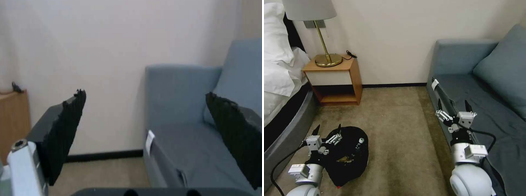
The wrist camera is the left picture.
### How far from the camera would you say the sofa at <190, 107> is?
97.4cm

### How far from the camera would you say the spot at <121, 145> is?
114.7cm

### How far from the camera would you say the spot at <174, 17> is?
105.8cm

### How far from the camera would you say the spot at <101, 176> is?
98.5cm

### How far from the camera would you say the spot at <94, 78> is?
104.4cm

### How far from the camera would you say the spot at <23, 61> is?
95.9cm

